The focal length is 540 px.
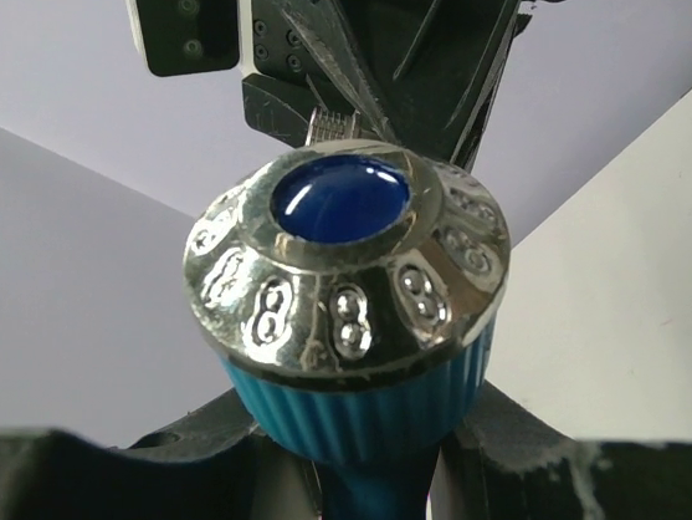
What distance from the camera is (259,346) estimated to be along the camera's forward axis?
63 mm

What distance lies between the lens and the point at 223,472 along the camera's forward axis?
5.5cm

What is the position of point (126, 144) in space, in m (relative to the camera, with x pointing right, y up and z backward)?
(-0.347, 0.182, -0.896)

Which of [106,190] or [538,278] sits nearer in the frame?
[538,278]

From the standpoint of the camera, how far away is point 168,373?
2.644ft

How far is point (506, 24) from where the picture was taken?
161mm

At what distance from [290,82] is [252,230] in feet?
0.554

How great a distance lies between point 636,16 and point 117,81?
718 millimetres

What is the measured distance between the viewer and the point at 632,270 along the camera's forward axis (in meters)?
0.626

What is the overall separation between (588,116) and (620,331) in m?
0.333

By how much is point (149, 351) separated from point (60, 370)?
0.379 ft

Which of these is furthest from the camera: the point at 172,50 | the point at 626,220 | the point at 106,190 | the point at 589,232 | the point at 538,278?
the point at 106,190

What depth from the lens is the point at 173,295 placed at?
885 millimetres

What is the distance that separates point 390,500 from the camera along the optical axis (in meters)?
0.084

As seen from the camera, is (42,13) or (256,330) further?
(42,13)

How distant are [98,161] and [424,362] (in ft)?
3.195

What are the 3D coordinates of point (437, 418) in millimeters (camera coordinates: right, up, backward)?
(12, -21, -70)

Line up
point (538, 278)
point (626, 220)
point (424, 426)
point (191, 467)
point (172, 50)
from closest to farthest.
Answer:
point (191, 467)
point (424, 426)
point (172, 50)
point (626, 220)
point (538, 278)

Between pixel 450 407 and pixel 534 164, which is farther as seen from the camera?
pixel 534 164

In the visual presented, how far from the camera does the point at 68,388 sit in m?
0.731

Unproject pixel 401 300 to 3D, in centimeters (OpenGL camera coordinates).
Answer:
(0.7, -0.5, -6.1)

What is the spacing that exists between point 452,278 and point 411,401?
0.051 feet

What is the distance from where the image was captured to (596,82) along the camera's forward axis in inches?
28.54
